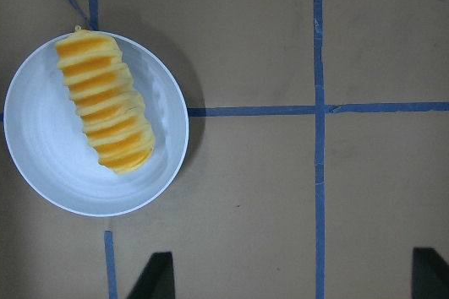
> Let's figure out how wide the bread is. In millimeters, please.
61 millimetres.
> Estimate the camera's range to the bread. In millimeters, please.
387 millimetres.
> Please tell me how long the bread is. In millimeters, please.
149 millimetres.
